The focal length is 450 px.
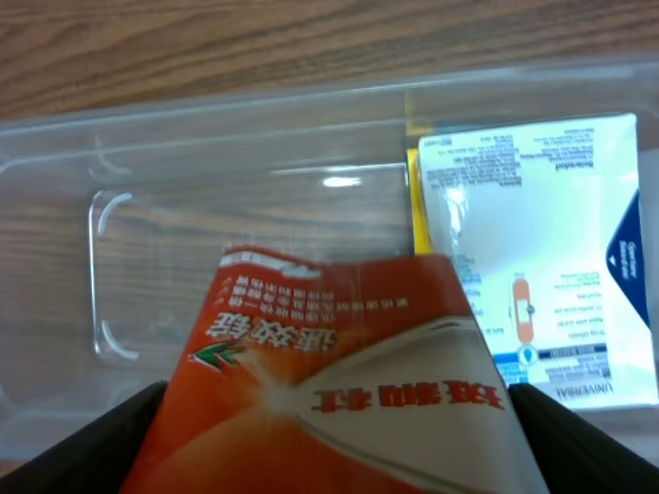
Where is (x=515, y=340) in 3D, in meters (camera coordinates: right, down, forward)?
(0.072, 0.036, 0.171)

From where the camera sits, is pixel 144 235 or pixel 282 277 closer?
pixel 282 277

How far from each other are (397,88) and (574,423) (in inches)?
4.76

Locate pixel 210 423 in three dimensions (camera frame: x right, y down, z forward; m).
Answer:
(-0.021, 0.032, 0.081)

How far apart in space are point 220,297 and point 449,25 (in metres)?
0.21

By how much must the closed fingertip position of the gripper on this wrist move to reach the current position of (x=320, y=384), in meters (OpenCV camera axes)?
(-0.003, -0.007, -0.006)

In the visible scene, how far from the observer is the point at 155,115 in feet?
0.55

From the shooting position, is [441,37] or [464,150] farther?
[441,37]

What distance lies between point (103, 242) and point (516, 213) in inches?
9.52

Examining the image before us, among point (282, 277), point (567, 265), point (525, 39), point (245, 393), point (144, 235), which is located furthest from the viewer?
point (144, 235)

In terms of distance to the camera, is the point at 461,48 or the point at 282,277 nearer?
the point at 282,277

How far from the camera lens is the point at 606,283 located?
16.7 centimetres

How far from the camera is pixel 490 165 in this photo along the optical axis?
0.17m

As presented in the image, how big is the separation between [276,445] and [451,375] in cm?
3.6

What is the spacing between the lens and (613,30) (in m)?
0.23

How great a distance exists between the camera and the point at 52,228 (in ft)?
0.94

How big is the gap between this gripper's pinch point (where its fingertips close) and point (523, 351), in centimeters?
10.6

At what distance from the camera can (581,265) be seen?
0.17m

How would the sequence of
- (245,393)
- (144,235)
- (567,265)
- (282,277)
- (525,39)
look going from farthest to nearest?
1. (144,235)
2. (525,39)
3. (567,265)
4. (282,277)
5. (245,393)

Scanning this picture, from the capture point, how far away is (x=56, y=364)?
0.940 feet

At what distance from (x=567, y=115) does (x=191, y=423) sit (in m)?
0.17

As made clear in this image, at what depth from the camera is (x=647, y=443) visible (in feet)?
0.74

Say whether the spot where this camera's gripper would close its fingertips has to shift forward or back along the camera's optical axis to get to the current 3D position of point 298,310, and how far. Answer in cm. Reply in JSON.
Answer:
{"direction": "forward", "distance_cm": 1.8}

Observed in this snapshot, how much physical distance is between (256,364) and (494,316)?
11.1 cm

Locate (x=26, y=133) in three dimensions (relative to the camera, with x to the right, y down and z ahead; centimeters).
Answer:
(-12.1, -4.5, 17.8)

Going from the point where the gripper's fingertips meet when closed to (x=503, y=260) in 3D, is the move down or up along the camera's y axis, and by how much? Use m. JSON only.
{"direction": "up", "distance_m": 0.029}

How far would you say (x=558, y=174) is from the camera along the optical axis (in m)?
0.17
